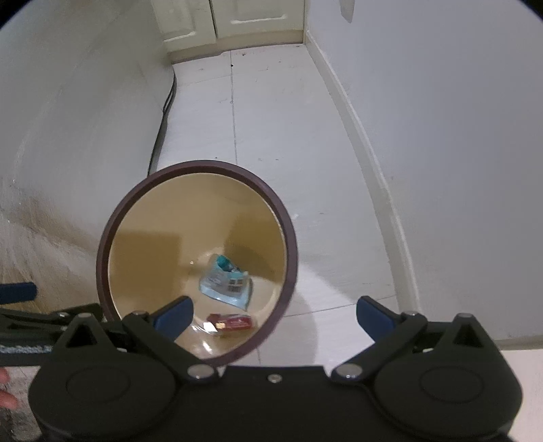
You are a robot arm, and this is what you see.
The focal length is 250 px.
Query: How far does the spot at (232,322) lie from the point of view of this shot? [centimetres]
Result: 42.7
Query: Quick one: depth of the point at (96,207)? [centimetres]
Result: 36.5
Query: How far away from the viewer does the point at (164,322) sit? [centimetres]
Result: 9.9
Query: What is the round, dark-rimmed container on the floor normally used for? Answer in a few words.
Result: Holding trash
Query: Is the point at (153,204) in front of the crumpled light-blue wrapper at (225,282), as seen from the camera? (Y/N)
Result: Y
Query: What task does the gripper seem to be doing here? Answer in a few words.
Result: Picking up or dropping trash in a bin
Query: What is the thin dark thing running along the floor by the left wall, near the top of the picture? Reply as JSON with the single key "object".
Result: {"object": "cable"}
